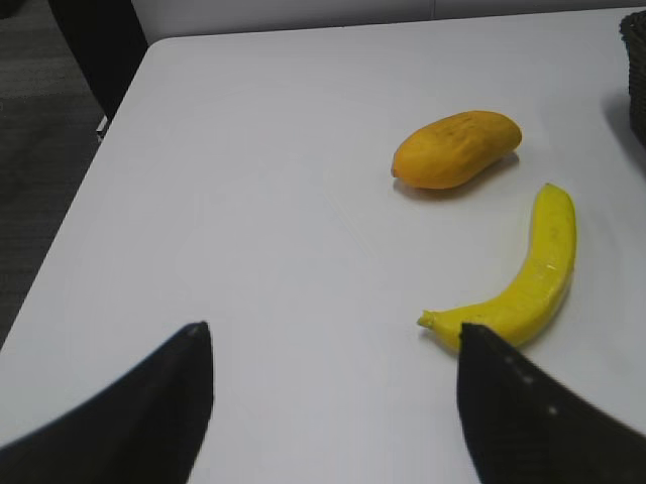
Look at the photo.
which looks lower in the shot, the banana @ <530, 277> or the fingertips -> the fingertips
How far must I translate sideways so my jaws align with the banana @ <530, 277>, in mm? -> right by 141mm
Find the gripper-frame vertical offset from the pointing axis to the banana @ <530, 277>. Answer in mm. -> down by 86mm
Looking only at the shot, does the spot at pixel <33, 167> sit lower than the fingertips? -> no
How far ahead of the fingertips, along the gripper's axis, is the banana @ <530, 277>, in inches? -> roughly 8in
